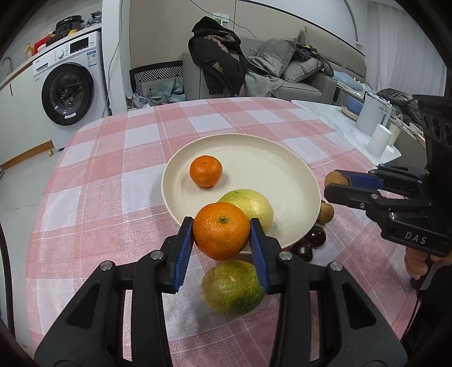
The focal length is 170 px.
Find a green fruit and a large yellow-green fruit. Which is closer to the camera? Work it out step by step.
Green fruit: pixel (231, 291), depth ~ 10.9 cm
Large yellow-green fruit: pixel (253, 203), depth ~ 16.3 cm
Comparison: 10.9 < 16.3
Answer: green fruit
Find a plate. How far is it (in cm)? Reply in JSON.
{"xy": [256, 163], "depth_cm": 29.3}
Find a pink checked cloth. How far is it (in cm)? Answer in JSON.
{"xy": [102, 209], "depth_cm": 20.6}
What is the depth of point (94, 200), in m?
0.215
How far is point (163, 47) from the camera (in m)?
1.352
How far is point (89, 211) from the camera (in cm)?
19.9
